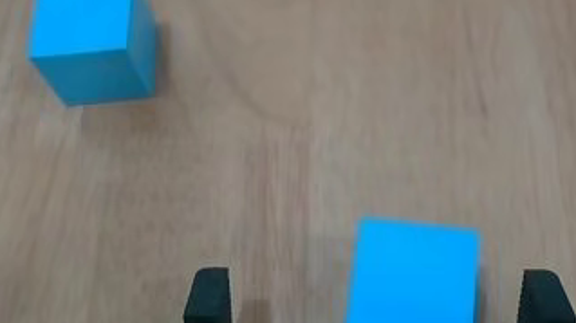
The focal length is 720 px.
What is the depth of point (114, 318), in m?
0.202
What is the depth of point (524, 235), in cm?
20.6
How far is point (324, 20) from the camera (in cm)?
24.8
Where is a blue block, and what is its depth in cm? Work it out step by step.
Location: (414, 289)
Edges: (351, 287), (478, 302)
Size in the image = √((478 - 351)² + (302 - 287)²) = 128 px
Actual size ≈ 3.0 cm
Distance = focal length · actual size / size in the image = 720 · 3.0 / 128 = 16.9 cm
